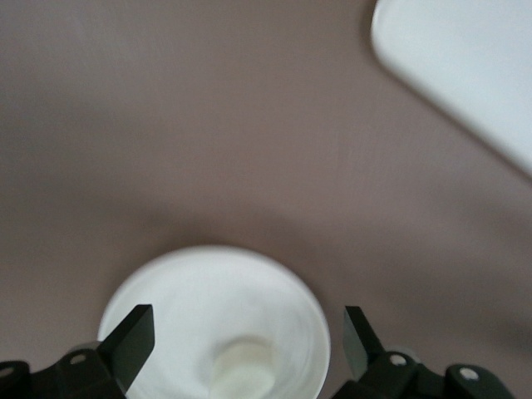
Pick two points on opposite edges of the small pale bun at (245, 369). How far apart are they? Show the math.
Actual size ≈ 5.6 cm
Edges: (213, 369), (275, 369)
Apparent size = 275 − 213 = 62 px
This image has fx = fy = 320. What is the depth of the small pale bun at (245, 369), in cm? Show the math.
Distance = focal length × actual size / apparent size = 320 × 5.6 / 62 = 28.9 cm
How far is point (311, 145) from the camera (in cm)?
26.4
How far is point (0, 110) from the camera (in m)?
0.246
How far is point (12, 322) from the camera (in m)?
0.277
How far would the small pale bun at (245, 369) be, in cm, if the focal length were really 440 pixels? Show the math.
Distance = focal length × actual size / apparent size = 440 × 5.6 / 62 = 39.7 cm
